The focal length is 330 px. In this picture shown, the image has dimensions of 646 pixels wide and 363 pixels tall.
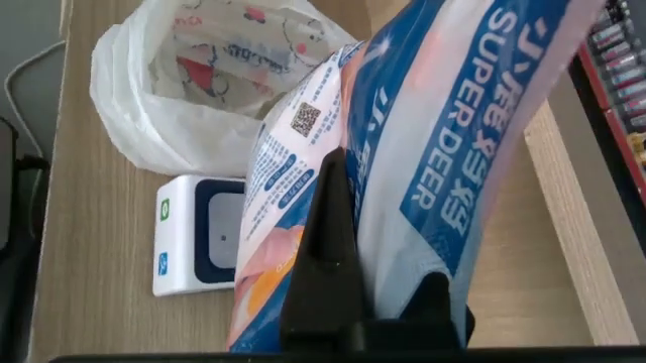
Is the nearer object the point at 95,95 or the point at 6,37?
the point at 95,95

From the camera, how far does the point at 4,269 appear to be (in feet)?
2.251

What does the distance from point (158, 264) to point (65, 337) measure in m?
0.077

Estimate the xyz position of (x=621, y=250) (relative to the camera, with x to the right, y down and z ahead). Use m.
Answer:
(0.237, 0.058, 0.262)

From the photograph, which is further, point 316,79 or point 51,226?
point 51,226

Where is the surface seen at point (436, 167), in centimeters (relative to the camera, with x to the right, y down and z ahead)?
(2.3, -0.2, 6.6)

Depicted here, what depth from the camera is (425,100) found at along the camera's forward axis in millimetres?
65

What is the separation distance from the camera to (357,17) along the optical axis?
626 mm

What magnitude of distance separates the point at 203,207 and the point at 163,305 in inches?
3.77

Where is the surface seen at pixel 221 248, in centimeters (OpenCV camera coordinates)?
(-8.3, 5.7, 26.6)

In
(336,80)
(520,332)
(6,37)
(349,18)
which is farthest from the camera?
(6,37)

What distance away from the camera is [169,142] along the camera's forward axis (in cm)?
25.5

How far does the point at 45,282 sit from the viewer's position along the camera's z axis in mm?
240

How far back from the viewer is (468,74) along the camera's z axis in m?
0.064

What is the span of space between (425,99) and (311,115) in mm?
67

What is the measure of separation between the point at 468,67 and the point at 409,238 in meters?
0.036

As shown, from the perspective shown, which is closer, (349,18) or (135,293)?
(135,293)

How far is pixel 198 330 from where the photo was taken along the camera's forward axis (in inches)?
11.55

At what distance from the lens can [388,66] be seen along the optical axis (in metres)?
0.074

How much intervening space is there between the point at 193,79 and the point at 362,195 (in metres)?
0.345

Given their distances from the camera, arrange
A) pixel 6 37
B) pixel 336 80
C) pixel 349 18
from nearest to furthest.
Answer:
pixel 336 80
pixel 349 18
pixel 6 37

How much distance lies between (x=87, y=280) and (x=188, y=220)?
92mm

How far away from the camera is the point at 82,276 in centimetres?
25.4
